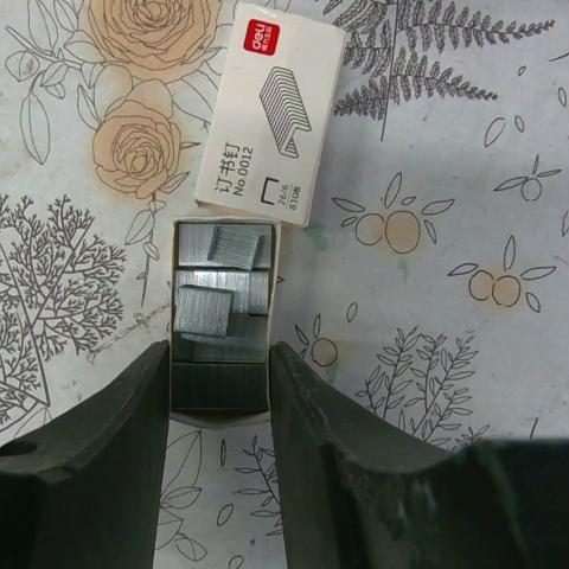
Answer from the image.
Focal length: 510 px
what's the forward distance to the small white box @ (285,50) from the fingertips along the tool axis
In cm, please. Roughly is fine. 5 centimetres.
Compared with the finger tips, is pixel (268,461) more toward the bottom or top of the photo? Bottom.
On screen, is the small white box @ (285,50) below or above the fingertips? Above.
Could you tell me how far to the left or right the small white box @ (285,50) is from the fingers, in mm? 17 millimetres to the right.
